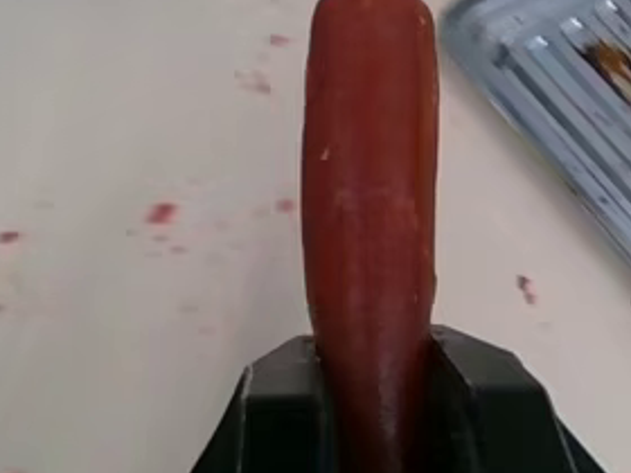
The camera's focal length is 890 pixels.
Can you tell how far the spot at (598, 197) is from the camera?
(A) 23.1cm
(B) 72.3cm
(C) 40.9cm
A

From where this photo was taken, how far away is the spot at (357, 280)?
(A) 5.7cm
(B) 19.1cm
(C) 8.6cm
(D) 12.8cm
C

Depth estimate for the spot at (607, 125), please.
(A) 11.7cm
(B) 24.8cm
B

the camera and the spot at (25, 226) more than 54cm apart?
(A) No
(B) Yes
A

Depth to the spot at (611, 61), please.
(A) 10.4cm
(B) 16.3cm
(C) 25.8cm
C

